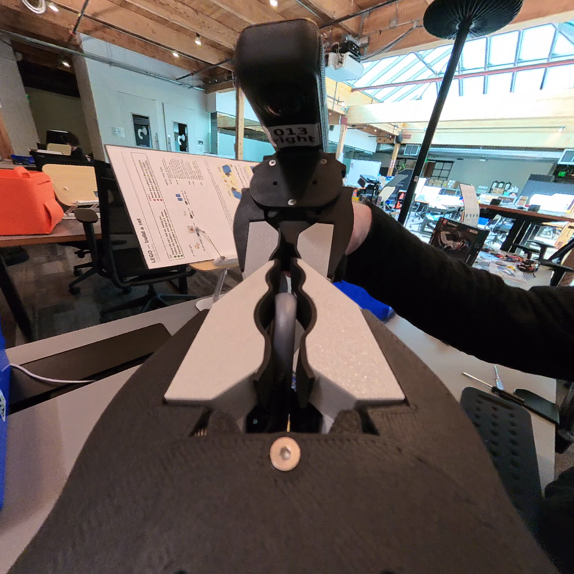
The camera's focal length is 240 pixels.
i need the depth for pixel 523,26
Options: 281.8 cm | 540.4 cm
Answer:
281.8 cm
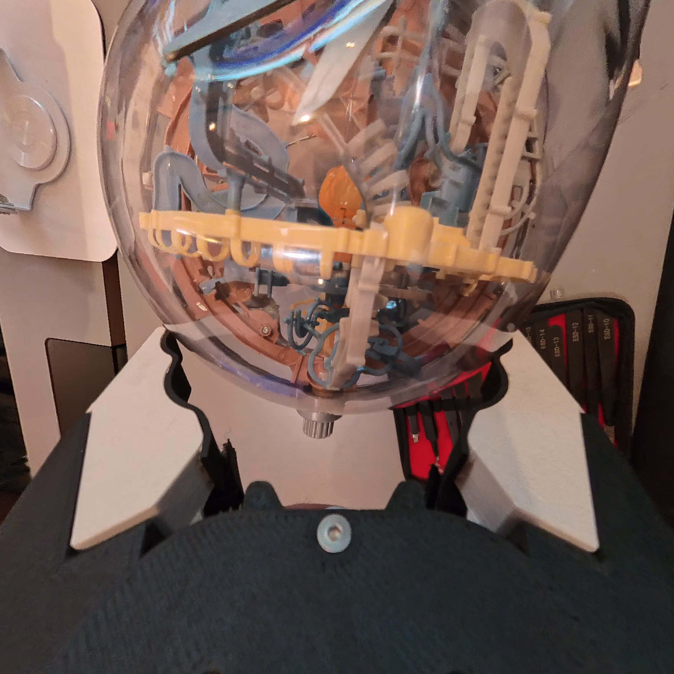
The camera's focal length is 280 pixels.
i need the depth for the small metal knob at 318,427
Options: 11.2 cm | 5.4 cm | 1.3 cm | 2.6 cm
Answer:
11.2 cm
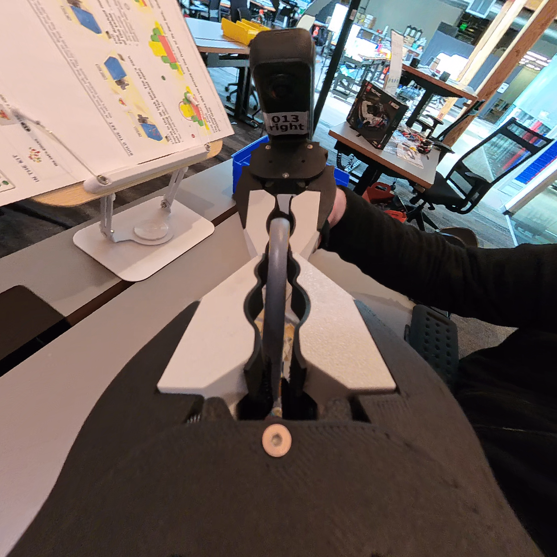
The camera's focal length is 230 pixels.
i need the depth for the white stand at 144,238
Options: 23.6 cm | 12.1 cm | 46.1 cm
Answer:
46.1 cm
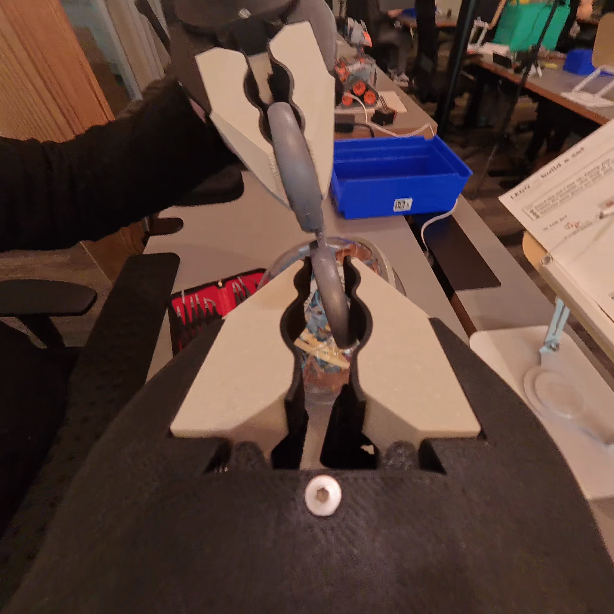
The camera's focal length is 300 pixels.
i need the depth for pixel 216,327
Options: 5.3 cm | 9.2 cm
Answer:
9.2 cm
